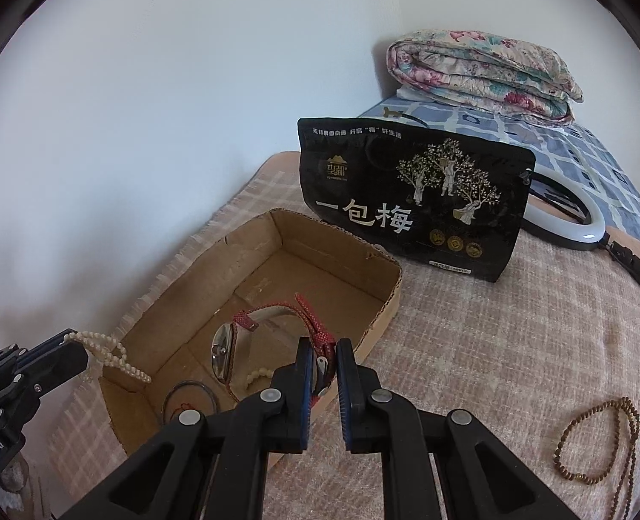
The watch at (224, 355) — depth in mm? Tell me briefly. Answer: I'd say 119 mm.
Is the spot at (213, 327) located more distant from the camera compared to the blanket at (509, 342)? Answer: yep
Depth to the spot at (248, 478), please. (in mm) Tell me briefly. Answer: I'd estimate 42 mm.
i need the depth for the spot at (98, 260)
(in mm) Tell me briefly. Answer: I'd say 260 mm.
